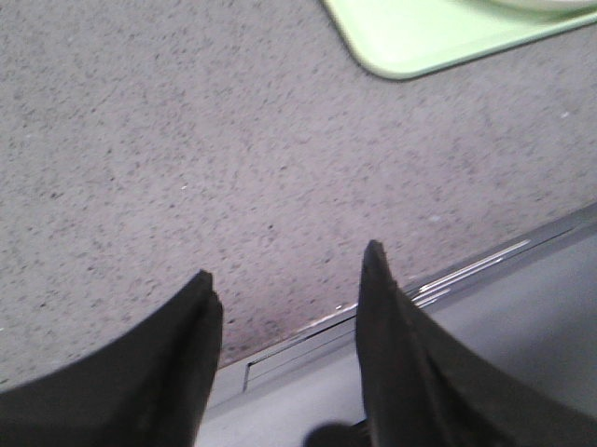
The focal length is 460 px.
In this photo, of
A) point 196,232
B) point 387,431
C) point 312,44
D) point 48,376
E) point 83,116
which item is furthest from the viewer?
point 312,44

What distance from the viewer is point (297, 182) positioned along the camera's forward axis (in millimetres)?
291

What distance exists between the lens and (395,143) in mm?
311

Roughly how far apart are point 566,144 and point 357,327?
27.2 centimetres

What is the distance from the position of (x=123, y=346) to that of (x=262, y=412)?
179mm

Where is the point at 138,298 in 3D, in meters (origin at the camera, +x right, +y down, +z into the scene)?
(-0.088, 0.052, 0.250)

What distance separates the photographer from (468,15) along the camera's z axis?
366 millimetres

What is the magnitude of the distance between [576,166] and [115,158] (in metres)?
0.308

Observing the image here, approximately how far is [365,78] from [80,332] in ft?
0.802

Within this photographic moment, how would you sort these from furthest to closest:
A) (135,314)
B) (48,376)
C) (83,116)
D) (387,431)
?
(83,116) → (135,314) → (387,431) → (48,376)

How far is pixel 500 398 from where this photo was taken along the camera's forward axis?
0.068 m

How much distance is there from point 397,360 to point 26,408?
65 mm

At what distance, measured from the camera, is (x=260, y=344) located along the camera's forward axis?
0.247 meters

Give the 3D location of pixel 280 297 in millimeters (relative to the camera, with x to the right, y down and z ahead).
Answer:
(-11, 54, 259)

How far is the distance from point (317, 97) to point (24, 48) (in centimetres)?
20.2

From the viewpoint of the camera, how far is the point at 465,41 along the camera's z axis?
35.5cm

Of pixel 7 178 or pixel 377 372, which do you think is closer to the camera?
pixel 377 372

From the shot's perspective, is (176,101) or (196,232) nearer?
(196,232)

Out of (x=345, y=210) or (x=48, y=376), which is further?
(x=345, y=210)

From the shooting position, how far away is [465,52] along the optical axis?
345 millimetres

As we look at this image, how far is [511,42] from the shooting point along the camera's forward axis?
1.154 ft

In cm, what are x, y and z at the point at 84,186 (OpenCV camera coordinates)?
(-12.8, -1.0, 27.5)

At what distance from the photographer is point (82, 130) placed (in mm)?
291
